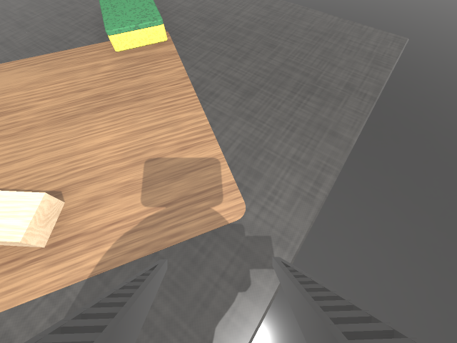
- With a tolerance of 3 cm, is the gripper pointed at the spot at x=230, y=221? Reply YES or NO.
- YES
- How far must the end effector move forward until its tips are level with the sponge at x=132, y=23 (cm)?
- roughly 15.8 cm
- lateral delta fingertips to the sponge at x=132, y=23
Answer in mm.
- left: 112 mm
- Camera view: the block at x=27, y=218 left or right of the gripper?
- left
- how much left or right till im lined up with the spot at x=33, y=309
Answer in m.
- left: 0.129 m
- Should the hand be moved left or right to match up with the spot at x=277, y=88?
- right
